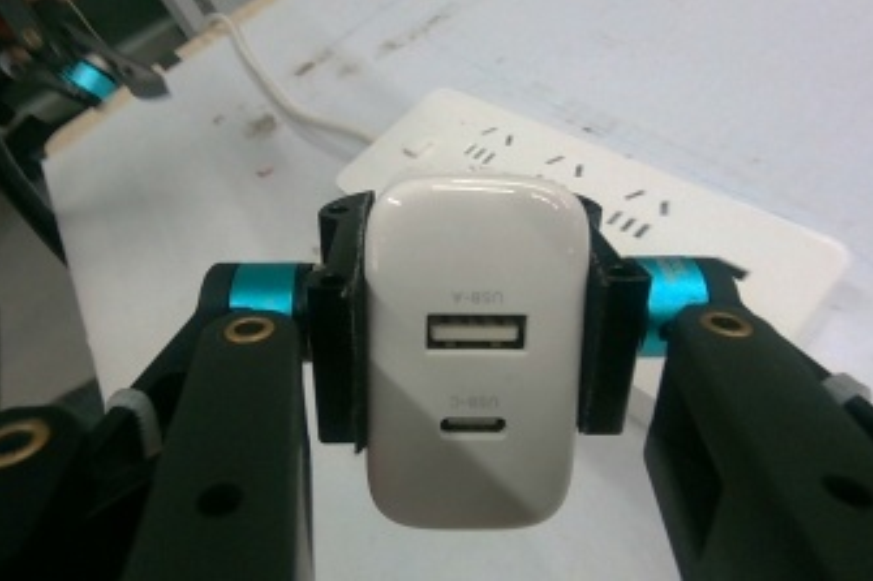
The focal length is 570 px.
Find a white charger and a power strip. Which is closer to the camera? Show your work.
White charger: at (475, 248), depth: about 9.1 cm
Power strip: at (457, 134), depth: about 28.9 cm
Depths: 9.1 < 28.9
Closer to the camera: white charger
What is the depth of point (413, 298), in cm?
9.2
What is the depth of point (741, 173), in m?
0.256
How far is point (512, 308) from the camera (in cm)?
9.2
